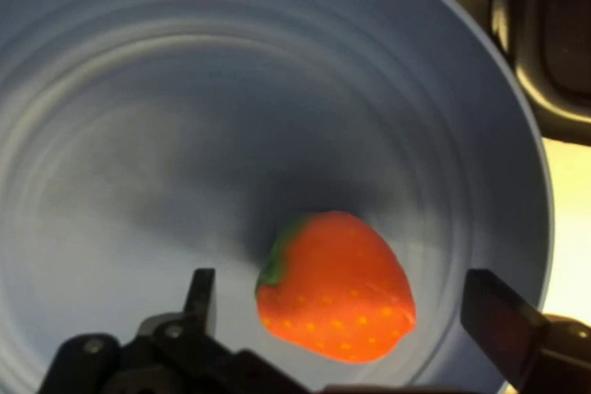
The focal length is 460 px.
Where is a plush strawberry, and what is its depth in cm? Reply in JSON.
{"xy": [337, 288], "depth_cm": 14.6}
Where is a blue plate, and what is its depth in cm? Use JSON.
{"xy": [96, 181], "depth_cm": 18.1}
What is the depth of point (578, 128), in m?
0.151
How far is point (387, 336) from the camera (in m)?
0.148
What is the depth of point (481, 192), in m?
0.173
